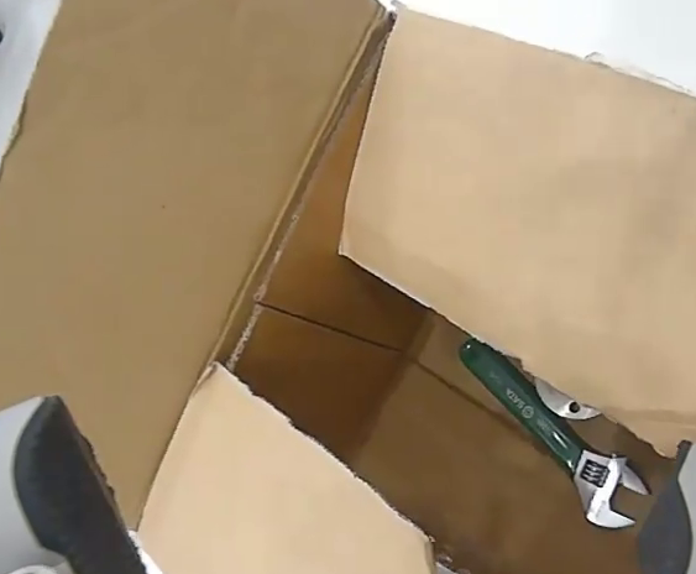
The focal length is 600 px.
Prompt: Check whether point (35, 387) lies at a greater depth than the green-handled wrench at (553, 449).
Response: No

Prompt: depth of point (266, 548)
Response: About 264 mm from the camera.

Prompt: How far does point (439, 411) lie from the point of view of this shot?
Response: Estimated at 408 mm.

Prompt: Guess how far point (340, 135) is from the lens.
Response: Roughly 329 mm from the viewpoint.

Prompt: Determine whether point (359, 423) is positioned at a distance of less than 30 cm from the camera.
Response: No

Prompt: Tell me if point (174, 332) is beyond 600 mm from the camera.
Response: No

